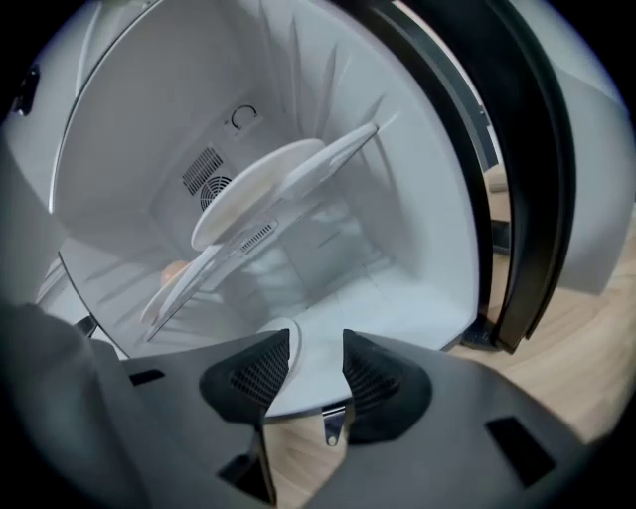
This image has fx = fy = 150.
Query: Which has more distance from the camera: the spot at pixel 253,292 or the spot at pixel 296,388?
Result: spot at pixel 253,292
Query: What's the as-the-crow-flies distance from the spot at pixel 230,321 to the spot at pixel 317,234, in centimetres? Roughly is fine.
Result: 27
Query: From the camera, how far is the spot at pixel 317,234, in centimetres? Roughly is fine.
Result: 26
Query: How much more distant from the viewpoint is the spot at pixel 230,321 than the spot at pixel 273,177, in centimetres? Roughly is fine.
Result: 21
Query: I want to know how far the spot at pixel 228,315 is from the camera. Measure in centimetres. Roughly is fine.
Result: 29
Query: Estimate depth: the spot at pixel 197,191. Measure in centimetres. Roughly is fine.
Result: 22
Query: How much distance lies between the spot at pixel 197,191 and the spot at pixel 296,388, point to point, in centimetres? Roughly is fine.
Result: 35
